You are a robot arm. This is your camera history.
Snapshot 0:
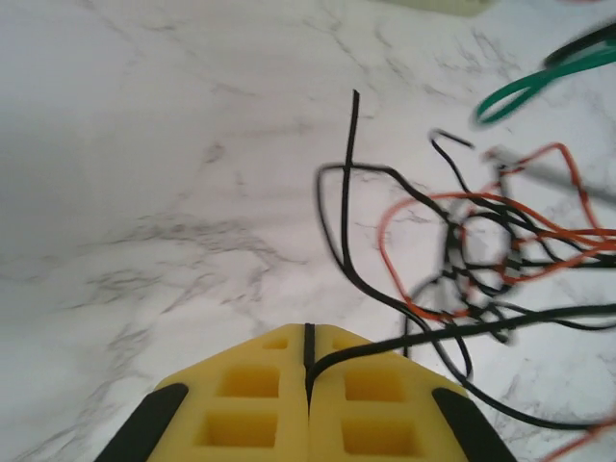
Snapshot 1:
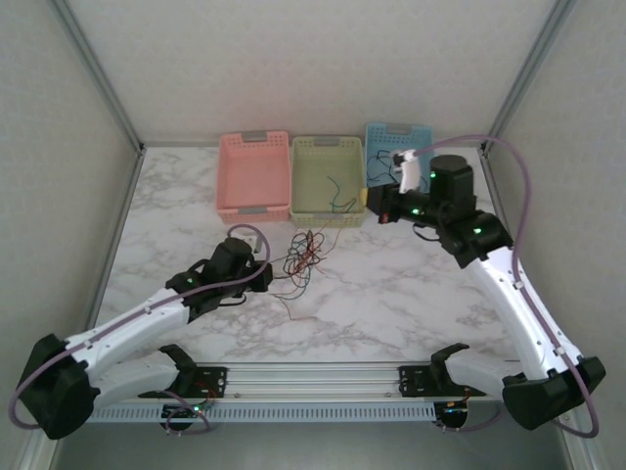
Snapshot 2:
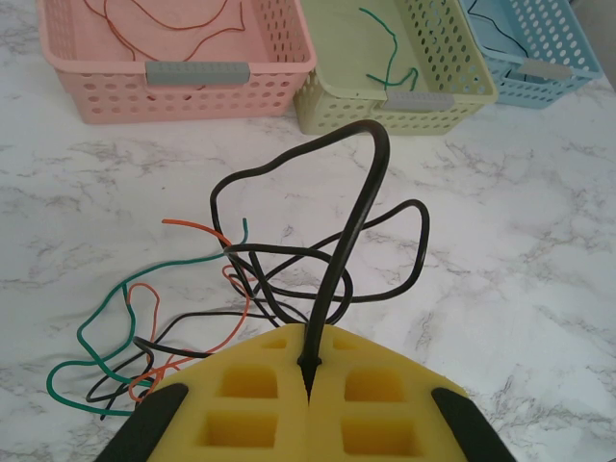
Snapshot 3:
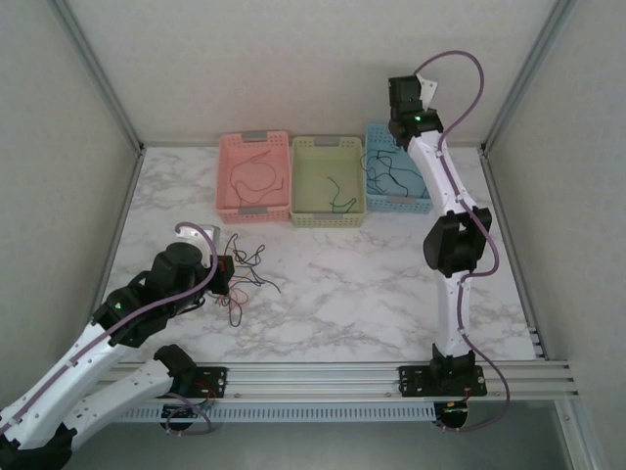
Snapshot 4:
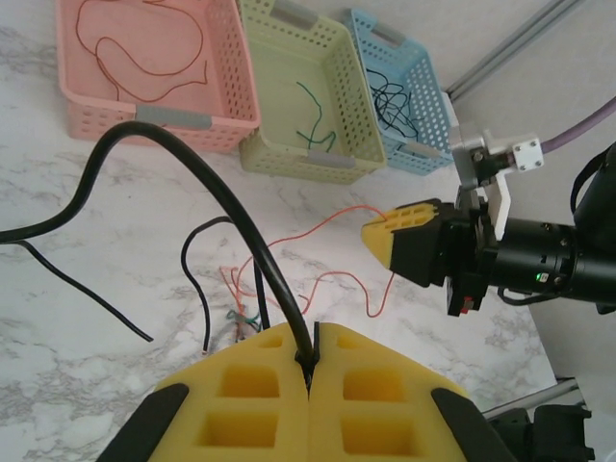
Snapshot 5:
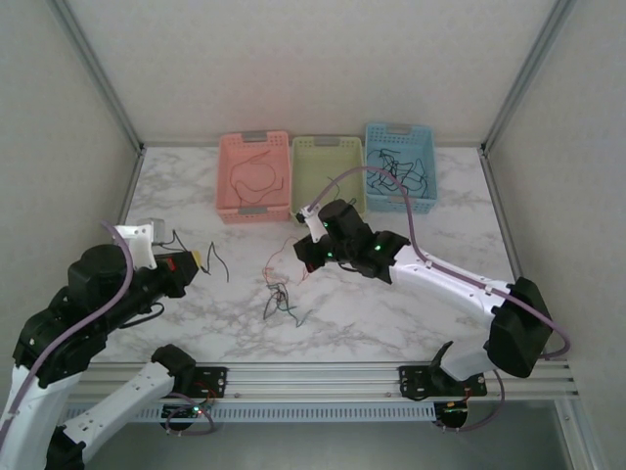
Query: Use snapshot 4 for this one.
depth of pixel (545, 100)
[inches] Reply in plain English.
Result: Pixel (545, 100) has a depth from the camera of 32.4 in.
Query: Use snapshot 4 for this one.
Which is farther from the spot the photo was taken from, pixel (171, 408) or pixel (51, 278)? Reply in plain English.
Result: Between pixel (51, 278) and pixel (171, 408), the one that lies farther from the camera is pixel (51, 278).
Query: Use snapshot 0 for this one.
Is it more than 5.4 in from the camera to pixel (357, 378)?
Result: No
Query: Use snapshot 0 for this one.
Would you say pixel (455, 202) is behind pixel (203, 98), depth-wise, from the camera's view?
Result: Yes
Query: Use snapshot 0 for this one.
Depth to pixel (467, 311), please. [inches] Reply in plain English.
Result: The camera depth at pixel (467, 311) is 10.3 in.
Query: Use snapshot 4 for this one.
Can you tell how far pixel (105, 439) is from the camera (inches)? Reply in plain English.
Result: The picture puts pixel (105, 439) at a depth of 12.9 in.
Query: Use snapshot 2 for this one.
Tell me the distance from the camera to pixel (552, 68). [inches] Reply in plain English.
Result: As far as I can tell, pixel (552, 68) is 17.8 in from the camera.
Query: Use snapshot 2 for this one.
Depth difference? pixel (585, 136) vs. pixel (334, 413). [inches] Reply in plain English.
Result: Pixel (585, 136) is more remote from the camera than pixel (334, 413) by 20.0 in.
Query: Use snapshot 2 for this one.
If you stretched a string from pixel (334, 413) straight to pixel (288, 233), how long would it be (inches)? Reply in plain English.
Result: The straight-line distance between pixel (334, 413) and pixel (288, 233) is 11.8 in.
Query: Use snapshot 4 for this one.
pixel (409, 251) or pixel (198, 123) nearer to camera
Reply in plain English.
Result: Of pixel (409, 251) and pixel (198, 123), the shallower in depth is pixel (409, 251).
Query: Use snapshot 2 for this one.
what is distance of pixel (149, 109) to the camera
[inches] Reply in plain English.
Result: From the lens, pixel (149, 109) is about 13.0 in away.
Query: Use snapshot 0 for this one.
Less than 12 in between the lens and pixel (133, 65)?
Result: Yes
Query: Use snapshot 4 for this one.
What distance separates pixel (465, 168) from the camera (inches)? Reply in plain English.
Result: From the lens, pixel (465, 168) is about 10.2 in away.
